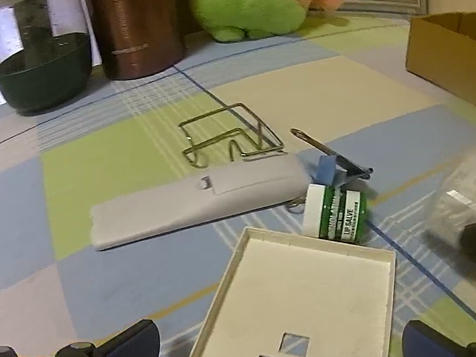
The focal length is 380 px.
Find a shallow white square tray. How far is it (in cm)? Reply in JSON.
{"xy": [307, 305], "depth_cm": 18.2}
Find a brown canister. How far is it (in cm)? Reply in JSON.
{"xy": [129, 0], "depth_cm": 32.4}
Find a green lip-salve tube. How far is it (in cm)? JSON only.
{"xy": [334, 215], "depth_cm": 19.5}
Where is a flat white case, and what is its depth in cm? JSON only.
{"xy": [196, 205], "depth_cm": 21.9}
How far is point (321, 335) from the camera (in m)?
0.171
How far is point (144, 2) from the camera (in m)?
0.336
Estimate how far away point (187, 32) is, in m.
0.460
